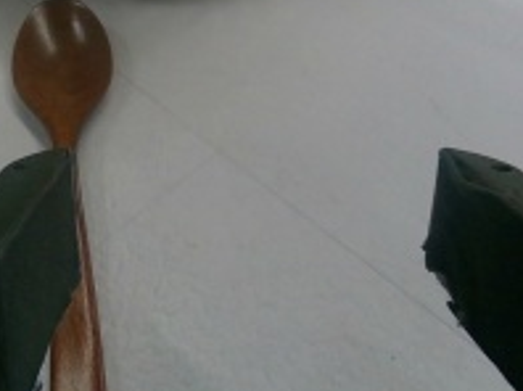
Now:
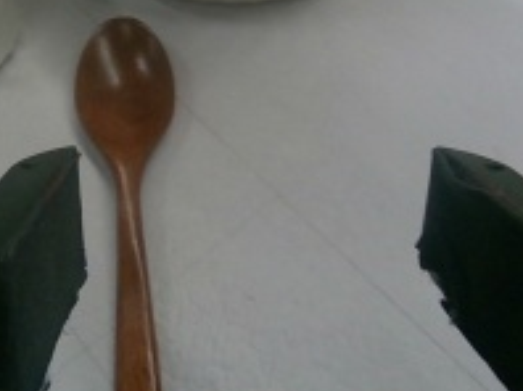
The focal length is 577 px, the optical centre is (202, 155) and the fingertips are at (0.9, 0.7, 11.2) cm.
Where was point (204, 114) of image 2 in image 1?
[144, 84]
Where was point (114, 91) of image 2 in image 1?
[52, 61]
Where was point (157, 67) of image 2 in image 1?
[93, 34]
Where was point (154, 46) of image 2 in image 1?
[91, 19]
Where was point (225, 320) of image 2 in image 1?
[167, 268]
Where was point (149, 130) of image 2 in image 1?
[87, 97]
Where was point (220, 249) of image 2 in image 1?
[160, 203]
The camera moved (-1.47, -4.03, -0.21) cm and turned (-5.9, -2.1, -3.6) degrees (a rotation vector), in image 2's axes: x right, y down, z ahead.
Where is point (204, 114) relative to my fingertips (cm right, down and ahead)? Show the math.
Same point in image 1: (144, 84)
Lens distortion: small
With the camera's turn undone = (144, 84) rotated by (5.9, 2.1, 3.6) degrees = (171, 20)
Disparity in y = 20 - 114 = -94 px
Pixels from centre = 20 - 155 = -135 px
Depth = (focal length * move down - pixels from centre * move ahead) / disparity = (577 * (-4.03) - (-135) * (-0.21)) / (-94) = (-2325.31 - 28.35) / (-94) = -2353.66 / (-94) = 25.0 cm
Right of the camera = (x - centre x) * depth / focal length = (204 - 202) * 25.0 / 577 = 0.1 cm
Down from the camera = (y - centre y) * depth / focal length = (114 - 155) * 25.0 / 577 = -1.8 cm
Offset = (right, down, depth) - fingertips = (0.1, -1.8, 25.0) - (0.9, 0.7, 11.2) = (-0.8, -2.5, 13.8) cm
Between the fingers? no
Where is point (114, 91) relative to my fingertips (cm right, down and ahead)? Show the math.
Same point in image 1: (52, 61)
Lens distortion: small
With the camera's turn undone = (52, 61) rotated by (5.9, 2.1, 3.6) degrees = (79, -9)
Disparity in y = -9 - 91 = -100 px
Pixels from centre = -9 - 155 = -164 px
Depth = (focal length * move down - pixels from centre * move ahead) / disparity = (577 * (-4.03) - (-164) * (-0.21)) / (-100) = (-2325.31 - 34.44) / (-100) = -2359.75 / (-100) = 23.6 cm
Right of the camera = (x - centre x) * depth / focal length = (114 - 202) * 23.6 / 577 = -3.6 cm
Down from the camera = (y - centre y) * depth / focal length = (91 - 155) * 23.6 / 577 = -2.6 cm
Offset = (right, down, depth) - fingertips = (-3.6, -2.6, 23.6) - (0.9, 0.7, 11.2) = (-4.5, -3.3, 12.4) cm
Between the fingers? no
